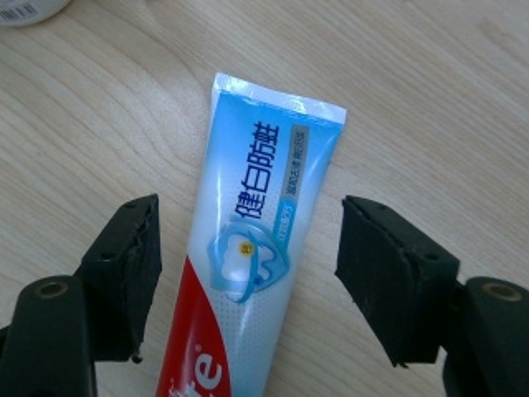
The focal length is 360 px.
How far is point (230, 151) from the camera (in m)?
0.14
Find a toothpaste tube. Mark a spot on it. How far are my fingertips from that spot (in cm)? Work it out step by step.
Where the fingertips would meet: pixel (247, 219), depth: about 11.2 cm
Toothpaste tube: pixel (275, 128), depth: about 14.7 cm
Forward = object depth - fingertip depth = 14.7 - 11.2 = 3.5 cm
Right of the fingertips: about 1.4 cm
Down from the fingertips: about -3.5 cm
Total distance = sqrt(forward^2 + right^2 + down^2) = sqrt(3.5^2 + 1.4^2 + (-3.5)^2) = 5.1 cm
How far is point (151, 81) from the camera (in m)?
0.16
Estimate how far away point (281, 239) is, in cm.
13.6
